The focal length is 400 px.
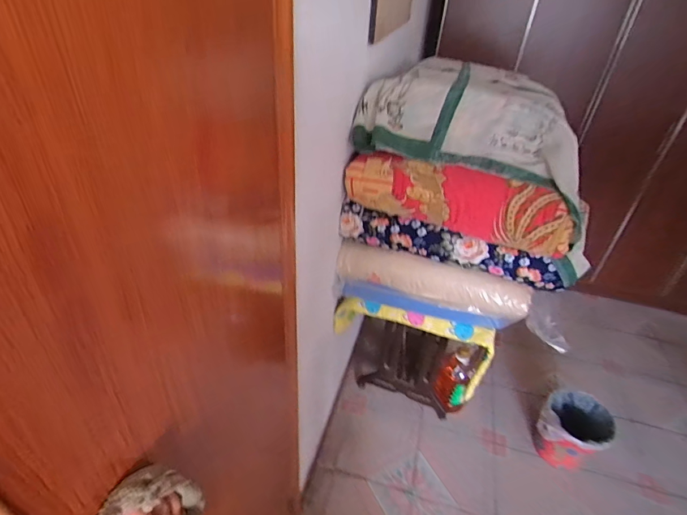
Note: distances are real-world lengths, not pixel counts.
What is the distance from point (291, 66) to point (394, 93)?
1.740 ft

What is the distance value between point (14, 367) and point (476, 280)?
93.9cm

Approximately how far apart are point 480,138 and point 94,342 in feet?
2.873

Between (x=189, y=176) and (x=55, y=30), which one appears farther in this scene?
(x=189, y=176)

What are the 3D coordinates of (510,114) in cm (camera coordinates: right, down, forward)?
(37.9, -32.4, 90.1)

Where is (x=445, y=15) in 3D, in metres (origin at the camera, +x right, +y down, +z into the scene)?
(0.545, -1.299, 2.134)

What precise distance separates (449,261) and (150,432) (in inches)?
30.74

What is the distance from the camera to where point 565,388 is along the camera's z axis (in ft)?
6.090

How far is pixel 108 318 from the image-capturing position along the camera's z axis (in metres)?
0.296

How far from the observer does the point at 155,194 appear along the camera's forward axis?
12.63 inches

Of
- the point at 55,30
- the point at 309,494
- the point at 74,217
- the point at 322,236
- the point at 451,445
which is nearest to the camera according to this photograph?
the point at 55,30

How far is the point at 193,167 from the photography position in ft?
1.196

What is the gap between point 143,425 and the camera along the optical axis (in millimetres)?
367

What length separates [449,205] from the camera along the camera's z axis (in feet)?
3.068

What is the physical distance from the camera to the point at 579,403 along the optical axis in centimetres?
153.2

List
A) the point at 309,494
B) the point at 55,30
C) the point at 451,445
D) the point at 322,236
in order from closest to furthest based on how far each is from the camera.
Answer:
1. the point at 55,30
2. the point at 322,236
3. the point at 309,494
4. the point at 451,445

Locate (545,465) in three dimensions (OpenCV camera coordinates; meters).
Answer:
(0.813, 0.838, 1.601)

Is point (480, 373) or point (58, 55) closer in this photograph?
point (58, 55)

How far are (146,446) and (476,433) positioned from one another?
161.2 cm

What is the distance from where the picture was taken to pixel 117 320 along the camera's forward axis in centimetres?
30.5

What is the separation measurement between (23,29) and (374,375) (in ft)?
5.688

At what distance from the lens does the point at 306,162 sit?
1027mm

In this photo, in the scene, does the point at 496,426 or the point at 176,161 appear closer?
the point at 176,161
